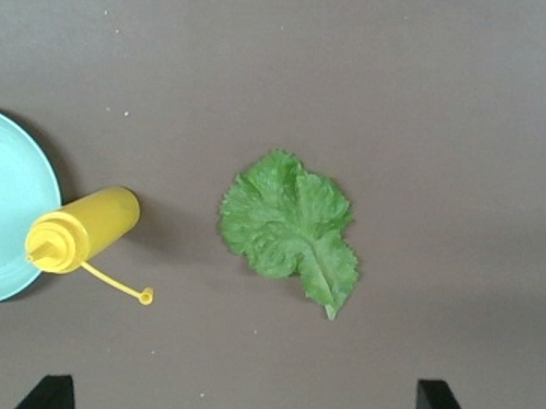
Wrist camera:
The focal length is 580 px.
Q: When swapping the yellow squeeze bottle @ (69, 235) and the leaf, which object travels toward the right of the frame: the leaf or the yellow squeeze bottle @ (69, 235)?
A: the yellow squeeze bottle
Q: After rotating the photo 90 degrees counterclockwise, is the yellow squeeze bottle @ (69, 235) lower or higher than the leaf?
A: lower
